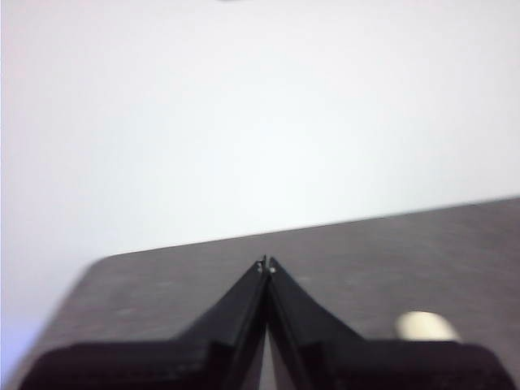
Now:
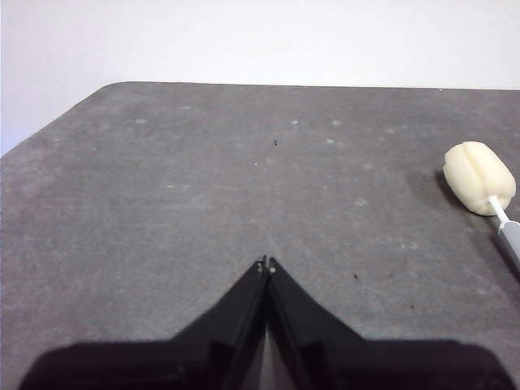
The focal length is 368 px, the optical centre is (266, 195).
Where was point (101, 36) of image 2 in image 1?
[81, 223]
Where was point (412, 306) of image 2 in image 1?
out of view
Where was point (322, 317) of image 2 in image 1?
on the gripper
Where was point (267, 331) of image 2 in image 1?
on the gripper
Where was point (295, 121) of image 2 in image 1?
hidden
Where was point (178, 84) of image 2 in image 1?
[156, 250]
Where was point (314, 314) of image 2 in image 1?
on the gripper
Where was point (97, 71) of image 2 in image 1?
[81, 253]
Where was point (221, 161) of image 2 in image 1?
hidden
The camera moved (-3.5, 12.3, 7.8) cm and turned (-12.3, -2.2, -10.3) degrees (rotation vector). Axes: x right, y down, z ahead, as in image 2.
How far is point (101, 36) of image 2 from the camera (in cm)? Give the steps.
Match in image 1: (81, 223)
Lens distortion: small
With the camera's turn undone = (81, 223) rotated by (12.3, 2.2, 10.3) degrees = (101, 112)
Disparity in y = 112 - 36 = 76 px
Pixels from centre = 112 - 195 = -83 px
Depth = (focal length · move down - pixels from centre · move ahead) / disparity = (368 · 12.3 - (-83) · 7.8) / 76 = (4526.4 - (-647.4)) / 76 = 5173.8 / 76 = 68.1 cm
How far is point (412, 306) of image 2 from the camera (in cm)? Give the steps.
Match in image 1: out of view, so can't triangulate
Estimated depth ≈ 26.9 cm
